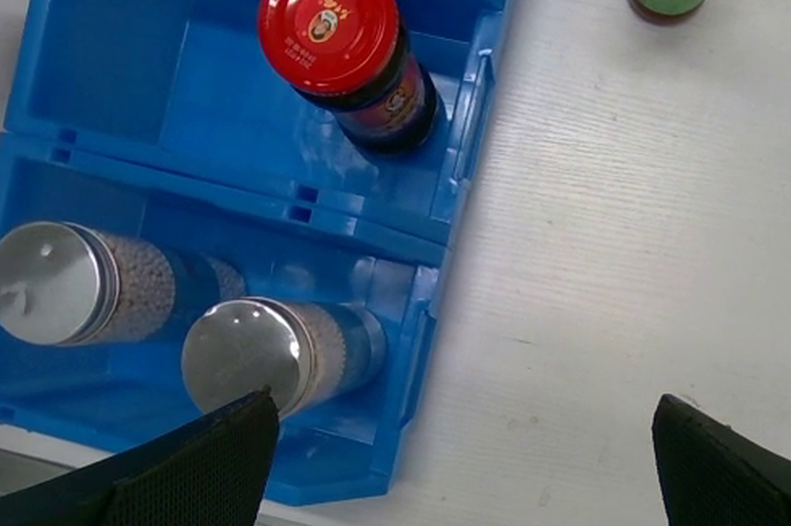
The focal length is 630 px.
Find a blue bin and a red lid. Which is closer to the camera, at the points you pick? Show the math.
Blue bin: pixel (142, 68), depth ≈ 40.7 cm
Red lid: pixel (330, 15), depth ≈ 28.9 cm
Comparison: 28.9 < 40.7
Answer: red lid
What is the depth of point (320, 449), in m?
0.398
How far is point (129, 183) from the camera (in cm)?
32.8
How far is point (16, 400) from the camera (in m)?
0.345
